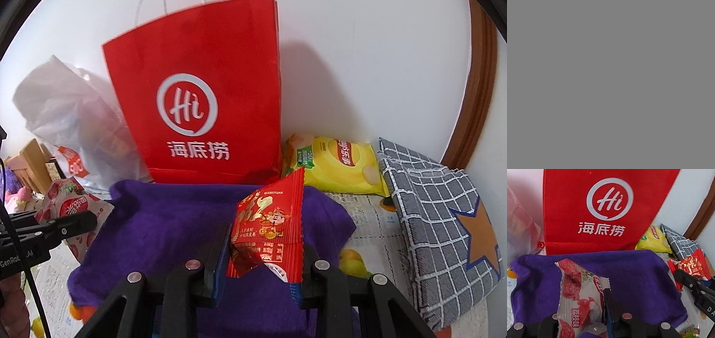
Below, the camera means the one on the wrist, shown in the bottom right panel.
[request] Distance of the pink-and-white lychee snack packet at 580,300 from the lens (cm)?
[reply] 7.5
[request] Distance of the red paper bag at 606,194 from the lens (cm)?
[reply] 19.5
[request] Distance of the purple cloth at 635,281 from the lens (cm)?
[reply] 29.6
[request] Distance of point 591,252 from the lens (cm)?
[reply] 26.9
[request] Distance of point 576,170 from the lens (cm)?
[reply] 14.9
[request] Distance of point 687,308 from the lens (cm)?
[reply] 29.6
